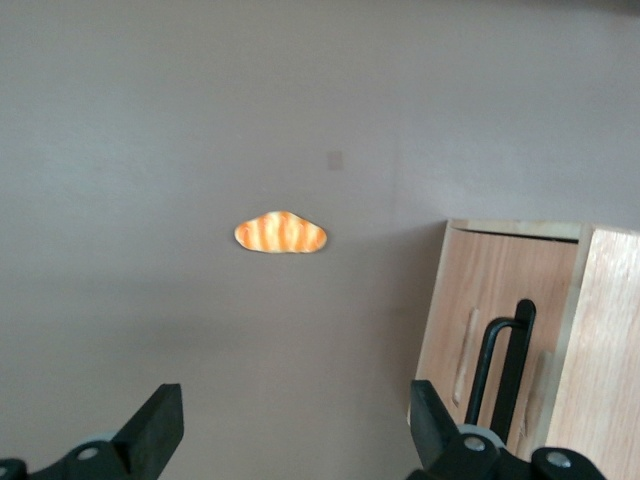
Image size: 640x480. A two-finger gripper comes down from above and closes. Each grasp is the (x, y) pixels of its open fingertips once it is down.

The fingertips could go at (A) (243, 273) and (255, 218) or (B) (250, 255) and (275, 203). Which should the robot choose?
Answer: B

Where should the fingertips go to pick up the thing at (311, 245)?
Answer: [[281, 257], [282, 205]]

